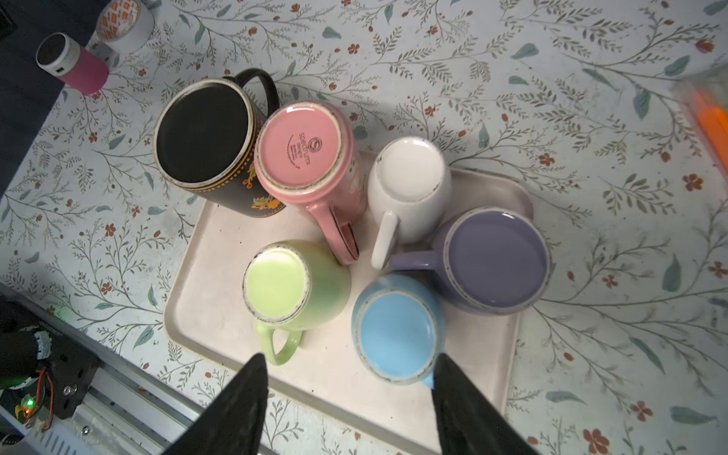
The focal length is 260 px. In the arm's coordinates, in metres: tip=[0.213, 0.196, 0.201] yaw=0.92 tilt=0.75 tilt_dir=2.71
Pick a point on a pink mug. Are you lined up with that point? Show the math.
Pink mug: pixel (307, 154)
Going straight down, the gripper lands at: (372, 333)
Offset right in the image: about -0.048 m
Offset up in the image: about 0.128 m
Image right, in the arm's axes = (cos(yaw), sin(yaw)) = (cos(0.92), sin(0.92)) = (0.606, 0.796)
Image up, in the arm's axes = (-sin(yaw), cos(yaw)) = (-0.796, 0.606)
Move = offset right * image right + offset up * image up = -0.048 * (0.606, 0.796) + 0.128 * (-0.796, 0.606) = (-0.131, 0.039) m
New position = tip + move = (0.213, 0.196) + (-0.131, 0.039) = (0.082, 0.235) m
Length of the move = sqrt((-0.131)^2 + 0.039^2) = 0.137 m
Lined up (within 0.02 m)? 0.137 >= 0.02, so no
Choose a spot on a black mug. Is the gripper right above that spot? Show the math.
Black mug: pixel (211, 119)
Going straight down, the gripper lands at: (372, 333)
Offset right in the image: about -0.142 m
Offset up in the image: about 0.171 m
Image right, in the arm's axes = (cos(yaw), sin(yaw)) = (cos(0.92), sin(0.92)) = (0.606, 0.796)
Image up, in the arm's axes = (-sin(yaw), cos(yaw)) = (-0.796, 0.606)
Move = offset right * image right + offset up * image up = -0.142 * (0.606, 0.796) + 0.171 * (-0.796, 0.606) = (-0.222, -0.009) m
New position = tip + move = (0.213, 0.196) + (-0.222, -0.009) = (-0.009, 0.187) m
Length of the move = sqrt((-0.222)^2 + (-0.009)^2) = 0.222 m
Lined up (within 0.02 m)? 0.222 >= 0.02, so no
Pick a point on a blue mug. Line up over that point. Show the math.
Blue mug: pixel (398, 321)
Going straight down, the gripper lands at: (372, 333)
Offset right in the image: about 0.018 m
Offset up in the image: about 0.008 m
Image right, in the arm's axes = (cos(yaw), sin(yaw)) = (cos(0.92), sin(0.92)) = (0.606, 0.796)
Image up, in the arm's axes = (-sin(yaw), cos(yaw)) = (-0.796, 0.606)
Move = offset right * image right + offset up * image up = 0.018 * (0.606, 0.796) + 0.008 * (-0.796, 0.606) = (0.005, 0.019) m
New position = tip + move = (0.213, 0.196) + (0.005, 0.019) = (0.218, 0.215) m
Length of the move = sqrt(0.005^2 + 0.019^2) = 0.01965 m
Lined up before moving (within 0.02 m)? 0.01965 < 0.02, so yes
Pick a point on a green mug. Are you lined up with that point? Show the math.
Green mug: pixel (297, 283)
Going straight down, the gripper lands at: (372, 333)
Offset right in the image: about -0.056 m
Offset up in the image: about 0.033 m
Image right, in the arm's axes = (cos(yaw), sin(yaw)) = (cos(0.92), sin(0.92)) = (0.606, 0.796)
Image up, in the arm's axes = (-sin(yaw), cos(yaw)) = (-0.796, 0.606)
Move = offset right * image right + offset up * image up = -0.056 * (0.606, 0.796) + 0.033 * (-0.796, 0.606) = (-0.060, -0.025) m
New position = tip + move = (0.213, 0.196) + (-0.060, -0.025) = (0.153, 0.171) m
Length of the move = sqrt((-0.060)^2 + (-0.025)^2) = 0.065 m
Lined up (within 0.02 m)? 0.065 >= 0.02, so no
